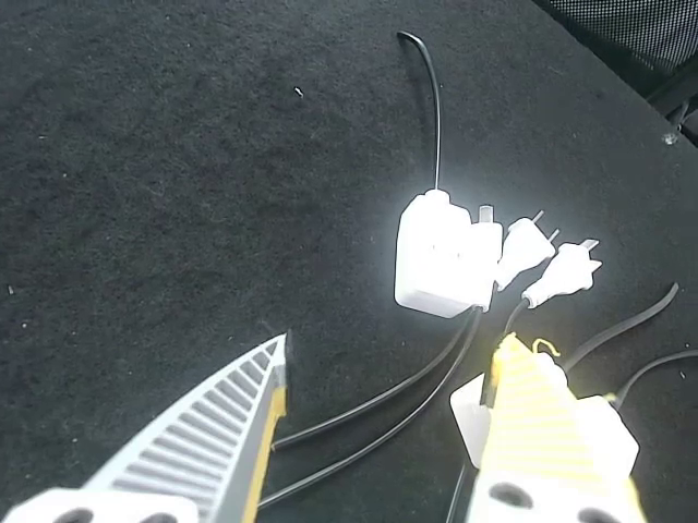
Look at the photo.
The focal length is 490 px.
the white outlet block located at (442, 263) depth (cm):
20.3
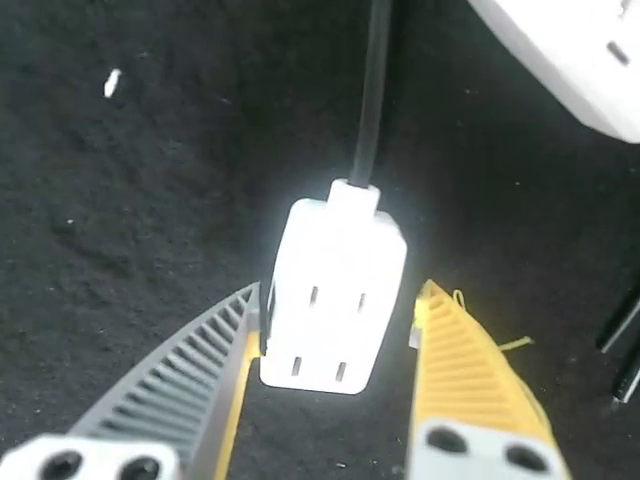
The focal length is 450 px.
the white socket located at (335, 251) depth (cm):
10.9
